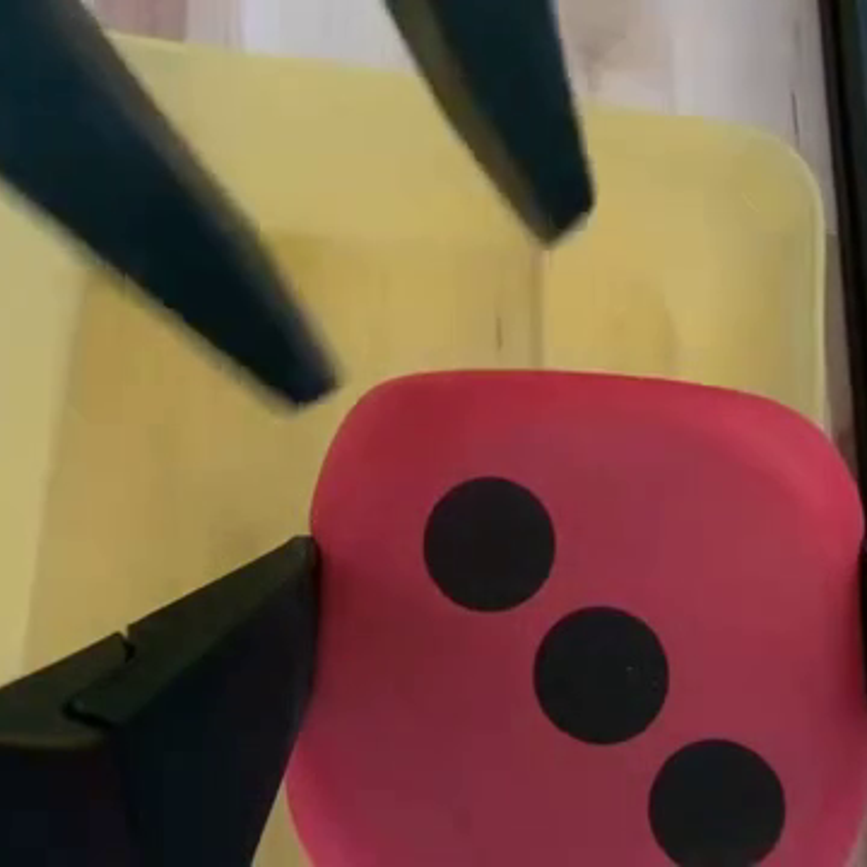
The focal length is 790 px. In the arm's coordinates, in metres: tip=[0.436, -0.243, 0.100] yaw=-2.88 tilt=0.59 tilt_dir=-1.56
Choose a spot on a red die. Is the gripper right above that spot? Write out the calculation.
Red die: pixel (584, 651)
Going straight down, the gripper lands at: (590, 568)
Error right in the image ≈ -0.003 m
Error up in the image ≈ -0.011 m
Image right, in the arm's axes = (cos(yaw), sin(yaw)) = (cos(-2.88), sin(-2.88)) = (-0.966, -0.259)
Image up, in the arm's axes = (-sin(yaw), cos(yaw)) = (0.259, -0.966)
Move = error right × image right + error up × image up = -0.003 × (-0.966, -0.259) + (-0.011) × (0.259, -0.966) = (0.000, 0.011) m
New position = tip + move = (0.436, -0.243) + (0.000, 0.011) = (0.436, -0.232) m
Distance to move = √(0.000² + 0.011²) = 0.011 m
Lined up (within 0.02 m)? 0.011 < 0.02, so yes
